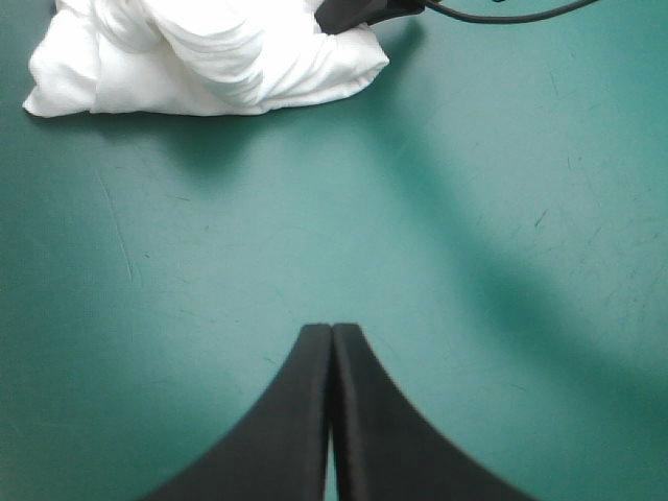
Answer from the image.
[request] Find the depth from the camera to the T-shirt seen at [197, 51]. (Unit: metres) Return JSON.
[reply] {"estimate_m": 0.297}
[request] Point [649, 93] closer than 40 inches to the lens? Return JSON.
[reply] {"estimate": true}
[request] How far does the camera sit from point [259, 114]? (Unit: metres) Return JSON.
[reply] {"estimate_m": 0.382}
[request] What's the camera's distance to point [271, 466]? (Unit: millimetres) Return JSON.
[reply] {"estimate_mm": 65}
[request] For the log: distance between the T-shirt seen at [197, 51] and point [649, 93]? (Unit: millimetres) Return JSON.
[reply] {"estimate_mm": 423}
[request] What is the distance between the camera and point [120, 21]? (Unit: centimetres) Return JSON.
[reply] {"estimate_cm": 31.2}
